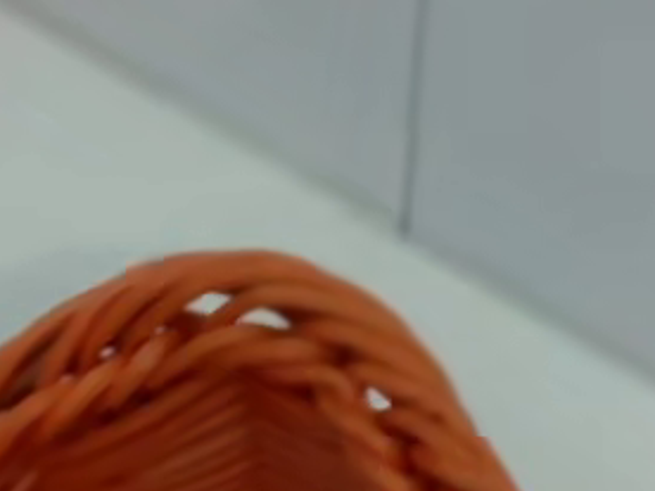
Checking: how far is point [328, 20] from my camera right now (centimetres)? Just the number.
67.3
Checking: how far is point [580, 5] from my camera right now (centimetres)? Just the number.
56.4
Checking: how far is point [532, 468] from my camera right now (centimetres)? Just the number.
56.7
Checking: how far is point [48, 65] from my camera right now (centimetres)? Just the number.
81.2
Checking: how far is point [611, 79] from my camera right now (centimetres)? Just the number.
56.8
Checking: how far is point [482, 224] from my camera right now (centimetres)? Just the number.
65.3
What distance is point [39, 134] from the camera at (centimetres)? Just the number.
75.2
